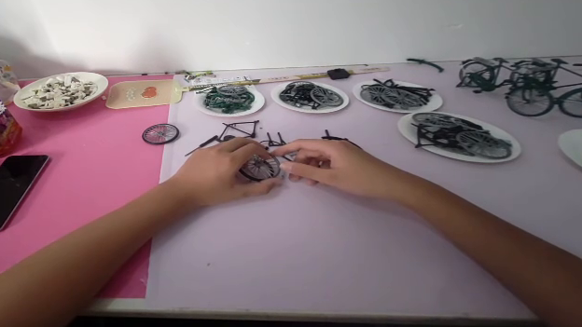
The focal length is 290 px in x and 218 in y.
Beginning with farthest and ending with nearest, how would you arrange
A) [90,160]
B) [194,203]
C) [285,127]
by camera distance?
[285,127], [90,160], [194,203]

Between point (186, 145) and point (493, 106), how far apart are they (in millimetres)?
588

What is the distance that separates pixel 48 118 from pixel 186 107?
0.980 feet

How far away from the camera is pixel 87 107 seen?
52.9cm

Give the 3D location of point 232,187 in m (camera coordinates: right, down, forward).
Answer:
(-0.074, 0.042, 0.399)

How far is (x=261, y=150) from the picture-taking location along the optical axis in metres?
0.426

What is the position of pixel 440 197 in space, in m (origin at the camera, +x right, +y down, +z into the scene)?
(0.140, 0.036, 0.394)

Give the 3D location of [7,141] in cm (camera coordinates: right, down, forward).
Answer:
(-47.2, -2.9, 39.0)

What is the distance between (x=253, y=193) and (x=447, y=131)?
0.367 m

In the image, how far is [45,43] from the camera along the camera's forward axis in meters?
0.507

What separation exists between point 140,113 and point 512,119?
672 mm

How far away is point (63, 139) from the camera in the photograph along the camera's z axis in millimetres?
448

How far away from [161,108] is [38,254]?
403 mm

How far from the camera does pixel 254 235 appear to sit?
1.239ft

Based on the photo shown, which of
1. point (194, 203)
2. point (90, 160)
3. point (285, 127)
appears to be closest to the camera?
point (194, 203)

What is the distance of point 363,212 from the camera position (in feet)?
1.359

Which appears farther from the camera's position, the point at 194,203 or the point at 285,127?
the point at 285,127

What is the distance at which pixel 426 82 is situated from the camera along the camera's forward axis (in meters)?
0.741

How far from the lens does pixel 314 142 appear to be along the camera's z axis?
43.0cm

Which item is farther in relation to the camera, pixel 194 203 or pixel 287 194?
pixel 287 194

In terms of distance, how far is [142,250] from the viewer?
337 millimetres

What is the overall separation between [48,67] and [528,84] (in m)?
1.032
